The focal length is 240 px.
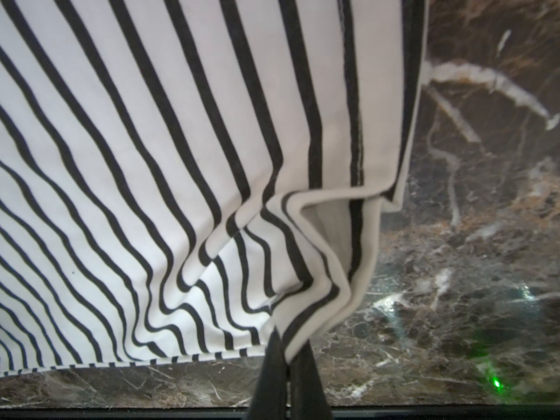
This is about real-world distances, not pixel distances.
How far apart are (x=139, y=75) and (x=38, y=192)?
82mm

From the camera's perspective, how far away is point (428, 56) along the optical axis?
0.08 meters

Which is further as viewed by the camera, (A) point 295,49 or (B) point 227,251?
(B) point 227,251

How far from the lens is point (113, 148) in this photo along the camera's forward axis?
104mm

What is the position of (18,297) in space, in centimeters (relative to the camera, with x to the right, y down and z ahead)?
(-17.2, 5.4, 16.2)

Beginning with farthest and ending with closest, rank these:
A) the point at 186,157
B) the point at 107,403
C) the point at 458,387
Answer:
1. the point at 107,403
2. the point at 458,387
3. the point at 186,157

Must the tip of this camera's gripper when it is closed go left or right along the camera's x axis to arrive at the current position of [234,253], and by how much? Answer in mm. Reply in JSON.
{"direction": "left", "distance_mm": 27}

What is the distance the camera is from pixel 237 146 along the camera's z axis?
9.6 centimetres

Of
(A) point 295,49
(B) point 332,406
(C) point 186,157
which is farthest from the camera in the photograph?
(B) point 332,406

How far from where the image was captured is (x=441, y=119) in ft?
0.28

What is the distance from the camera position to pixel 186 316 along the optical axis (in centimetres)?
15.0

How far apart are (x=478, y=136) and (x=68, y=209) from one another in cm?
18.6

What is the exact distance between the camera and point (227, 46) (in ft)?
0.26

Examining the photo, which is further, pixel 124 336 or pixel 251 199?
pixel 124 336

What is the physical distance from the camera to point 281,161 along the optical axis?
0.10 meters

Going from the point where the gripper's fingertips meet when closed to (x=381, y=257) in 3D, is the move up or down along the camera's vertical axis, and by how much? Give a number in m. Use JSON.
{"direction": "up", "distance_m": 0.028}

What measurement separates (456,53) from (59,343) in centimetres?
28.9

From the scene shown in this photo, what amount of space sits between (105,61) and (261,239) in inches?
3.47

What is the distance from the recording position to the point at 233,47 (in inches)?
3.17

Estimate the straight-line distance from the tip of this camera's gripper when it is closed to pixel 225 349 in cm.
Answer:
8.8

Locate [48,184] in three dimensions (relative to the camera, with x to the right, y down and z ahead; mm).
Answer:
(-110, -11, 116)

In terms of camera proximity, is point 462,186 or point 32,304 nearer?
point 462,186

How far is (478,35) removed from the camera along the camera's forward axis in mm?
72

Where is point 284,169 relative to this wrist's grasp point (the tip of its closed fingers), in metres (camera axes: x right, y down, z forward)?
(-0.002, -0.065, 0.001)

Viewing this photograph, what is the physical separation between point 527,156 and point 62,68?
7.04 inches

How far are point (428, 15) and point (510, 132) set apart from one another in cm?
5.0

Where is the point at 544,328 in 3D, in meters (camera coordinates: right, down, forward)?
(0.145, 0.061, 0.124)
